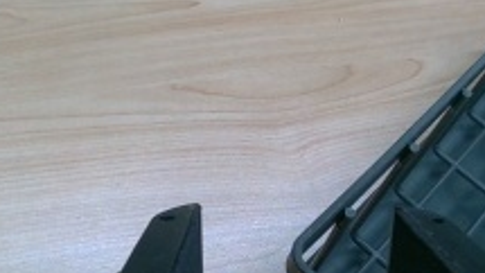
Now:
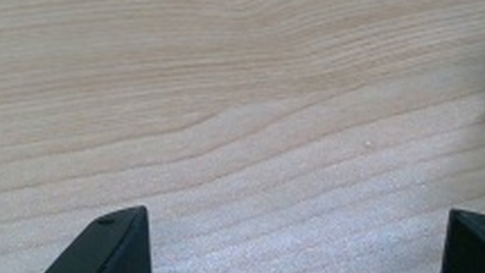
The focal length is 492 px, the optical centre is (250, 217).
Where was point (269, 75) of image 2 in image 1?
[314, 219]
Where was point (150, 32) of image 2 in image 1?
[236, 180]
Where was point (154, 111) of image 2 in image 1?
[244, 243]
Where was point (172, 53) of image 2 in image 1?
[252, 198]
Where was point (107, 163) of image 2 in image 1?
out of view
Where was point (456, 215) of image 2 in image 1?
on the gripper
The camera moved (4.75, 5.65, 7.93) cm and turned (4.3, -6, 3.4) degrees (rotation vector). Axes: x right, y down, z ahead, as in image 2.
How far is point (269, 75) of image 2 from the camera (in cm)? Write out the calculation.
In image 1: (314, 219)
Lens distortion: small
Without the rotation = (314, 219) rotated by (-4.3, 6, -3.4) degrees = (369, 251)
Shift in y = 251 - 75 = 176 px
Pixels from centre = 251 - 217 = 34 px
Depth = (focal length * move down - pixels from centre * move ahead) / shift = (492 * 5.65 - 34 * 7.93) / 176 = (2779.8 - 269.62) / 176 = 2510.18 / 176 = 14.3 cm
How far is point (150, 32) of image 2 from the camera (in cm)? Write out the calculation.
In image 1: (236, 180)
Lens distortion: small
Without the rotation = (236, 180) rotated by (-4.3, 6, -3.4) degrees = (286, 216)
Shift in y = 216 - 32 = 184 px
Pixels from centre = 216 - 217 = -1 px
Depth = (focal length * move down - pixels from centre * move ahead) / shift = (492 * 5.65 - (-1) * 7.93) / 184 = (2779.8 - (-7.93)) / 184 = 2787.73 / 184 = 15.2 cm
